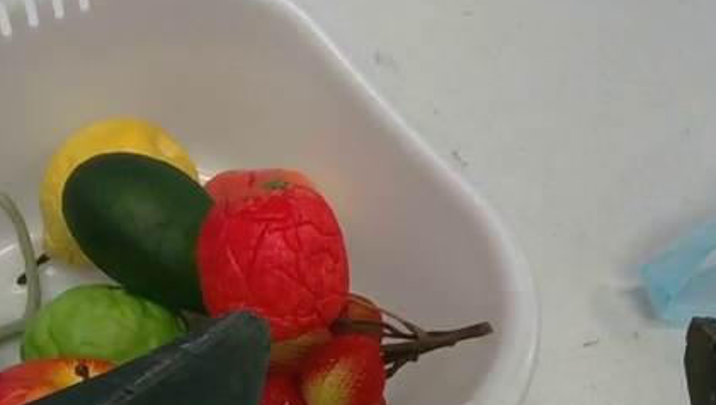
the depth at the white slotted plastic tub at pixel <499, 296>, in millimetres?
340

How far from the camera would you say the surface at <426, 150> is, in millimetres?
371

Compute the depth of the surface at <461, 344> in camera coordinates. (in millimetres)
355

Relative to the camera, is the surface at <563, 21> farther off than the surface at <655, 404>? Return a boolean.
True

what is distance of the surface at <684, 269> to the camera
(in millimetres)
480

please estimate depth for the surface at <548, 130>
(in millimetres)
587

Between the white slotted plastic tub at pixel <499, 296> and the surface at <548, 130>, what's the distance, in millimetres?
283

